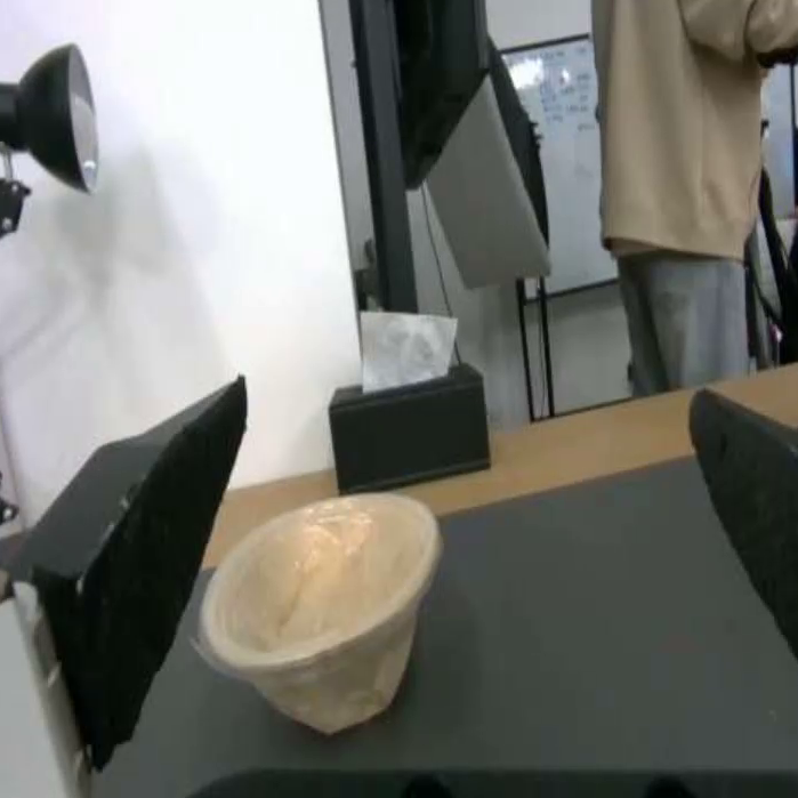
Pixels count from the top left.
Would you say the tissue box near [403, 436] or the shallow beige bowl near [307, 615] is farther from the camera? The tissue box.
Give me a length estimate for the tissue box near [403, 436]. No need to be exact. It's about 0.20 meters long.
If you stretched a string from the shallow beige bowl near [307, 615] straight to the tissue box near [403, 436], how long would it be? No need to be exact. Estimated: 0.32 meters.
